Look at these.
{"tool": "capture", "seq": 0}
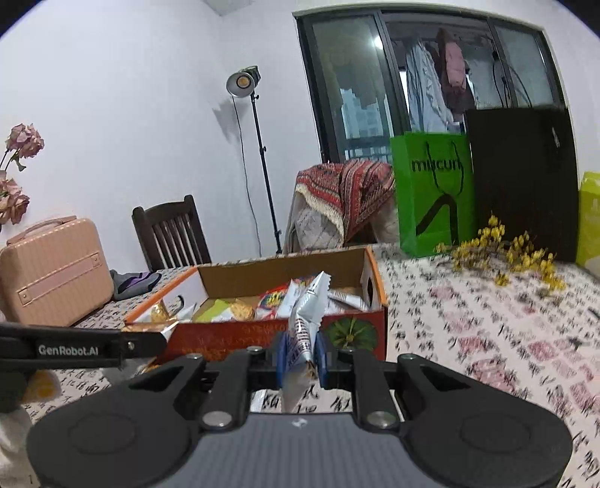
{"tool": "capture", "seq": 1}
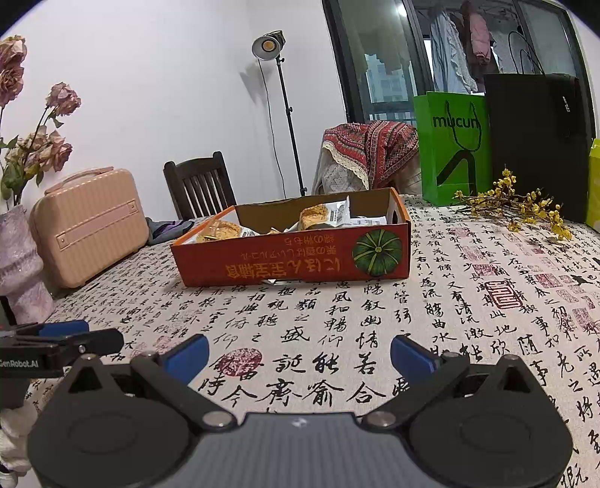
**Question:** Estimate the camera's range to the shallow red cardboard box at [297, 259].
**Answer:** roughly 33.8 centimeters

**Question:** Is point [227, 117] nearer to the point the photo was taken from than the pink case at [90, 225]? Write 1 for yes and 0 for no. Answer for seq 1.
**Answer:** 0

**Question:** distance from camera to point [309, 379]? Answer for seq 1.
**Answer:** roughly 20.8 centimeters

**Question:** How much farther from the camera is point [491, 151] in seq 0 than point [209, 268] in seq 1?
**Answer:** 6.9 centimeters

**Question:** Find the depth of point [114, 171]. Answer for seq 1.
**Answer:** roughly 57.1 centimeters

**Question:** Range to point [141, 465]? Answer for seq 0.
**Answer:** roughly 3.6 centimeters

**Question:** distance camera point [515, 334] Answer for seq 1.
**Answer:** roughly 19.2 centimeters

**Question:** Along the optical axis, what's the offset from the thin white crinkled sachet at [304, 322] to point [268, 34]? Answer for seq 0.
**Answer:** roughly 139.2 centimeters

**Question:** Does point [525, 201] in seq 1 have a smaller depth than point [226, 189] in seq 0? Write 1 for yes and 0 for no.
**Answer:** 1

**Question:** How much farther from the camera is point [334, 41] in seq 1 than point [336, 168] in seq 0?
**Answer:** 27.0 centimeters

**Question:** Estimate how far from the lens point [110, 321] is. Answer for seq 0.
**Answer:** roughly 49.8 centimeters

